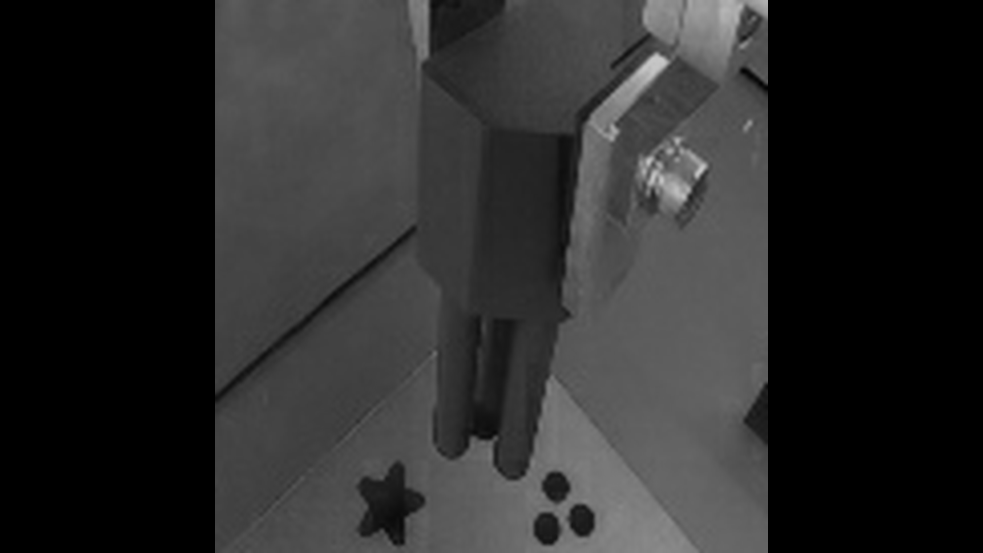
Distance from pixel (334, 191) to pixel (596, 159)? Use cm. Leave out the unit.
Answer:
37.2
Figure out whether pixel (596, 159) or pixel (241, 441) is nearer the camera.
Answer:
pixel (596, 159)
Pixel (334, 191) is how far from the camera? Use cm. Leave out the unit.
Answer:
45.9
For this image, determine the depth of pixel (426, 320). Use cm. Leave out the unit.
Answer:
46.2
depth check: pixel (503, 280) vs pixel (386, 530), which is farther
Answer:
pixel (386, 530)
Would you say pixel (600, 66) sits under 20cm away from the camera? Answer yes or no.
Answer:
Yes.
